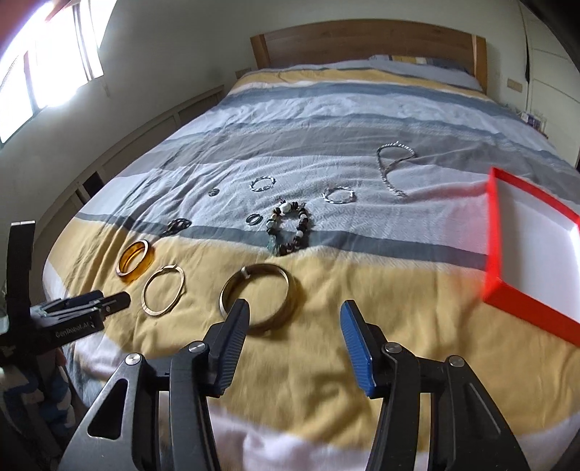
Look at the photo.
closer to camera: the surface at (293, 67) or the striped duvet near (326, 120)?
the striped duvet near (326, 120)

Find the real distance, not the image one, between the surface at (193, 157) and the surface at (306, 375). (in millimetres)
541 millimeters

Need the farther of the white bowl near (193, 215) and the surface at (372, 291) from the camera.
not in this picture

